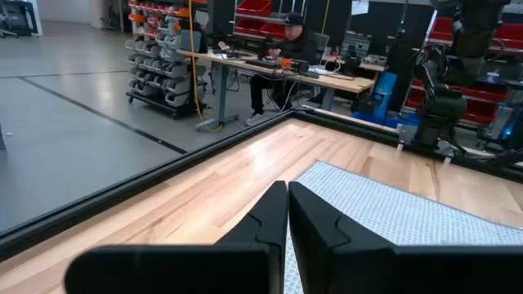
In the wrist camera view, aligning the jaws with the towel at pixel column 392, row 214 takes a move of 19cm to the right and 18cm down.
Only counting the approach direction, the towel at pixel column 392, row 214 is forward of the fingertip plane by 25cm.
